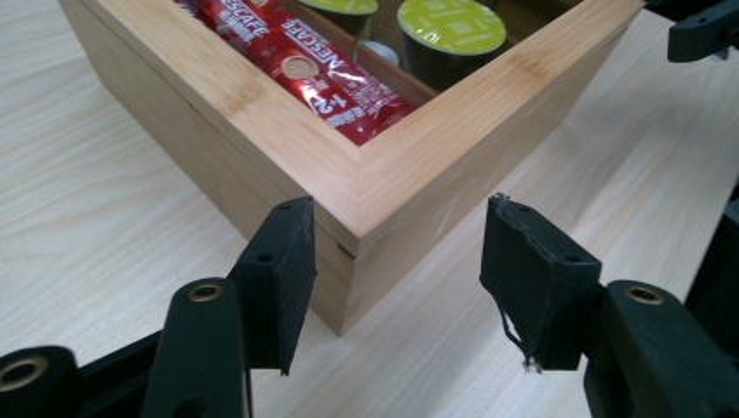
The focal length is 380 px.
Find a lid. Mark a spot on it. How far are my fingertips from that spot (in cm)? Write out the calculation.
Where the fingertips would meet: at (404, 230), depth: about 11.2 cm
Lid: at (455, 26), depth: about 17.9 cm
Forward = object depth - fingertip depth = 17.9 - 11.2 = 6.7 cm
Right of the fingertips: about 3.1 cm
Down from the fingertips: about -9.3 cm
Distance = sqrt(forward^2 + right^2 + down^2) = sqrt(6.7^2 + 3.1^2 + (-9.3)^2) = 11.9 cm
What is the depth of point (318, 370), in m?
0.161
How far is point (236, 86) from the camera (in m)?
0.130
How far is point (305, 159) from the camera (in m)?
0.116
